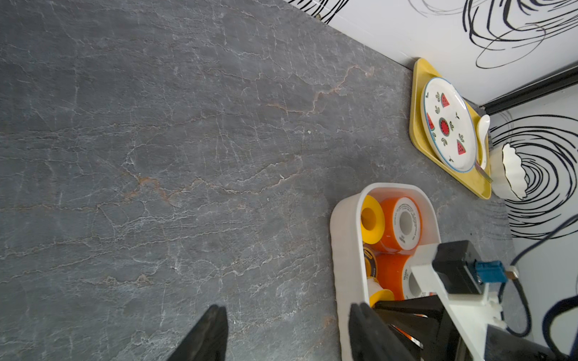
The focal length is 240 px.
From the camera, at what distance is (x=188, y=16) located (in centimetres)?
28.2

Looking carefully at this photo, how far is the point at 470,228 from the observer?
0.531 meters

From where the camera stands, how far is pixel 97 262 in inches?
7.82

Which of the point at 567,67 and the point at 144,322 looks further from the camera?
the point at 567,67

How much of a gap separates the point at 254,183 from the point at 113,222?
0.138 meters

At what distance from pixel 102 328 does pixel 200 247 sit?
0.091 metres

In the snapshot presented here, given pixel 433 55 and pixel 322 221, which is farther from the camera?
pixel 433 55

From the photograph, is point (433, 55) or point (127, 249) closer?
point (127, 249)

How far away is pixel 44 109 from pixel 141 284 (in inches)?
6.33

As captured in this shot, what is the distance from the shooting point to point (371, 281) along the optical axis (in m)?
0.319

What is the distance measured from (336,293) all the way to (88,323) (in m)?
0.252

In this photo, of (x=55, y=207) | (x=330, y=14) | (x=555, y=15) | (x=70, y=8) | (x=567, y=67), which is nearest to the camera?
(x=55, y=207)

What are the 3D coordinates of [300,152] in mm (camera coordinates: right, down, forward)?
(16, -36, 330)

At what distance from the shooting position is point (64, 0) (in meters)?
0.221

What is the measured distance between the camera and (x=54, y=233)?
18.9 centimetres

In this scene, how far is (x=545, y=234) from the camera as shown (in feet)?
2.059

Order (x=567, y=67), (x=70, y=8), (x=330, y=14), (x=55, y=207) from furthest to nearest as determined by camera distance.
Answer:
1. (x=567, y=67)
2. (x=330, y=14)
3. (x=70, y=8)
4. (x=55, y=207)

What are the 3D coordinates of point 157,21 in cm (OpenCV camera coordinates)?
(-14.5, -16.4, 26.2)

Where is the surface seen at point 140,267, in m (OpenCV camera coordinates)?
(-0.131, 0.072, 0.213)

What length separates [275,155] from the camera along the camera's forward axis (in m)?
0.307

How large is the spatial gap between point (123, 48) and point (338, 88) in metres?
0.295

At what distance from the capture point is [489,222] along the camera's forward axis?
585 millimetres

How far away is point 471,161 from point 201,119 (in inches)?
23.06
